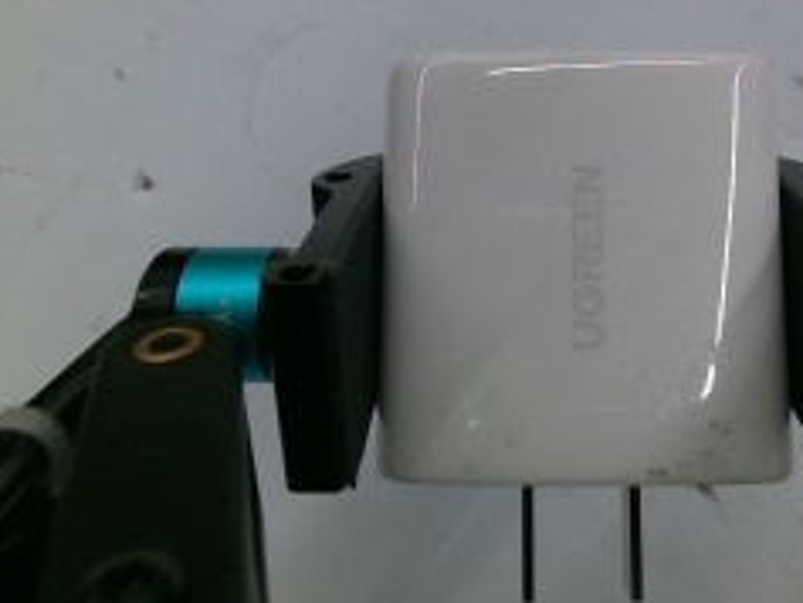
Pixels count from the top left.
How broad is the white UGREEN charger in centimeters?
It measures about 5.0 centimetres.
